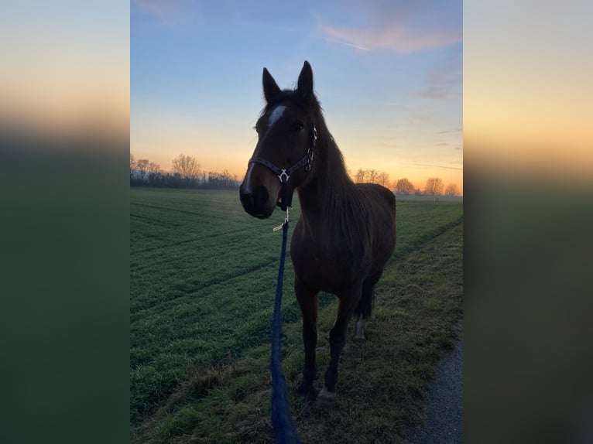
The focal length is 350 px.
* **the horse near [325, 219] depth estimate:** 2.07 metres
